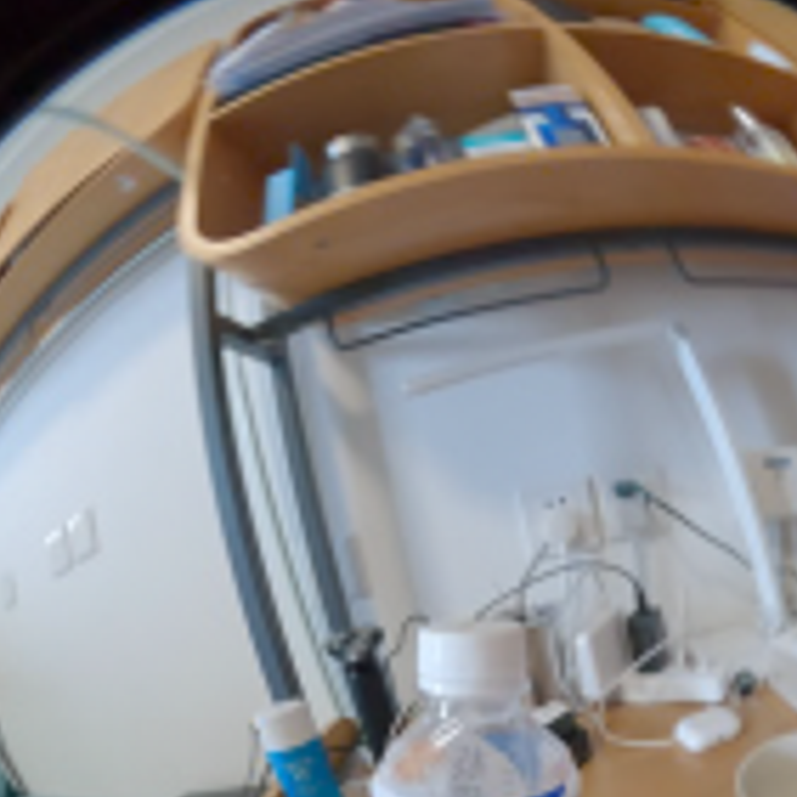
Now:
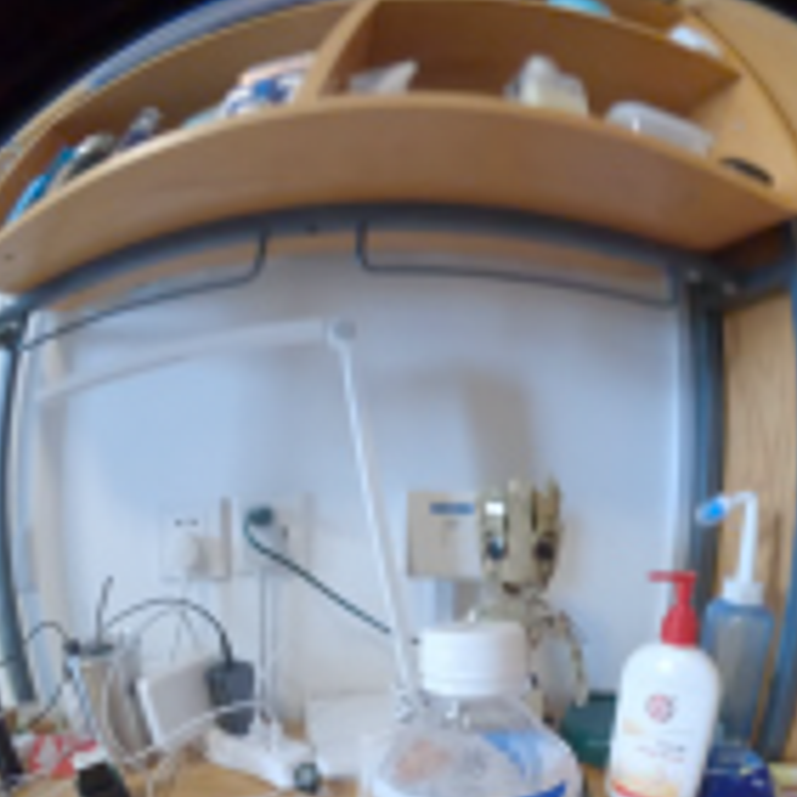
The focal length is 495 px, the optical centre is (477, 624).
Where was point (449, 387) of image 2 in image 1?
[737, 369]
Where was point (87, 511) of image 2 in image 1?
[435, 508]
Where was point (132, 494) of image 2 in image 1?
[489, 486]
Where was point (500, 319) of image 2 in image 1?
[750, 312]
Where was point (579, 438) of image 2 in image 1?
out of view
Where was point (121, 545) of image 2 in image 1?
[483, 534]
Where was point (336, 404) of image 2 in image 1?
[661, 390]
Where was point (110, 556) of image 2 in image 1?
[471, 546]
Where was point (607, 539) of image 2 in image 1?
out of view
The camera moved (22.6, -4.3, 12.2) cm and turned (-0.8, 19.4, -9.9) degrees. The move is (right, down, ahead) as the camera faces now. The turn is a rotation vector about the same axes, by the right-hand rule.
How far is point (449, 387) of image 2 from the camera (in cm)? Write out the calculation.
In image 1: (737, 369)
Lens distortion: too large to triangulate
Estimated depth ≈ 46.5 cm
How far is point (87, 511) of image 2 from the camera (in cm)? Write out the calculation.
In image 1: (435, 508)
Lens distortion: too large to triangulate
Estimated depth ≈ 41.4 cm
